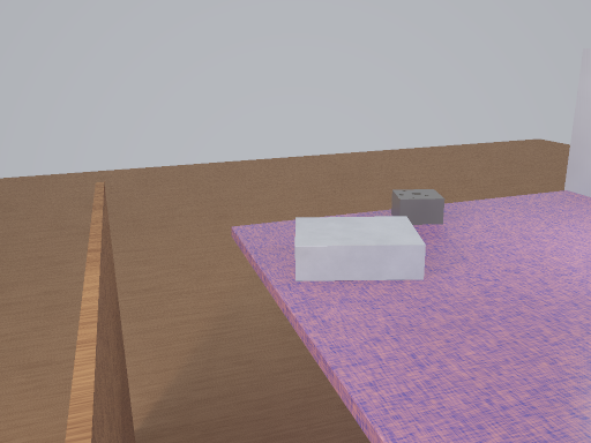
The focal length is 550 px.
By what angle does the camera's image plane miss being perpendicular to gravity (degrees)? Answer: 73
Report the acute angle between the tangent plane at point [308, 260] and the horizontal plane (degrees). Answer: 90
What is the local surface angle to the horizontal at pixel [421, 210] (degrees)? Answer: 90
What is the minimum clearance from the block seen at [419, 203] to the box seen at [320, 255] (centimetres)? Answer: 17.2
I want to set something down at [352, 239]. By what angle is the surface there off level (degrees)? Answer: 0
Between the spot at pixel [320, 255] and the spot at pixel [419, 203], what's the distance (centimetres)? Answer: 46.2
